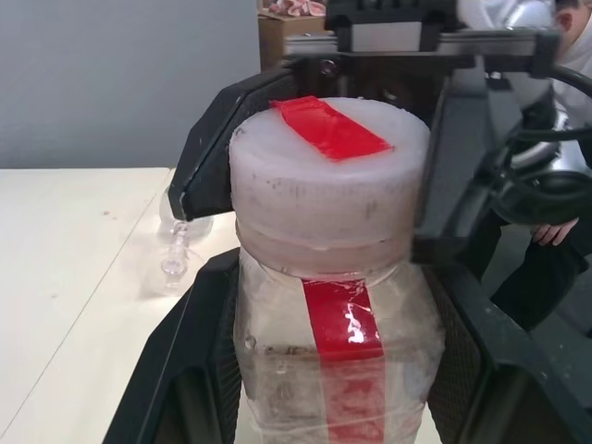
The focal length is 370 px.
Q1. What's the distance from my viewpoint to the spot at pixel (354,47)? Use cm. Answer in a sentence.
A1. It's roughly 11.5cm from the lens.

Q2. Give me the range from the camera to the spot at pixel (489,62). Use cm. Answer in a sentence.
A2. It's roughly 10.1cm from the lens.

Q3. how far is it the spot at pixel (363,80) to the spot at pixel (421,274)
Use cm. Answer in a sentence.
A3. I'd say 6.8cm.

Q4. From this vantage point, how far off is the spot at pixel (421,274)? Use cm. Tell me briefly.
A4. Depth: 7.6cm.

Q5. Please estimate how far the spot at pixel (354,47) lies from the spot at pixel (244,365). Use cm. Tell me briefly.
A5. Around 9.9cm, point to point.

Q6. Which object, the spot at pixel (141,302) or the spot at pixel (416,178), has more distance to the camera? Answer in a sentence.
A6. The spot at pixel (141,302) is deeper.

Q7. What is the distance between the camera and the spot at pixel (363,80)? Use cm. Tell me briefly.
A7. Roughly 11.5cm from the viewpoint.

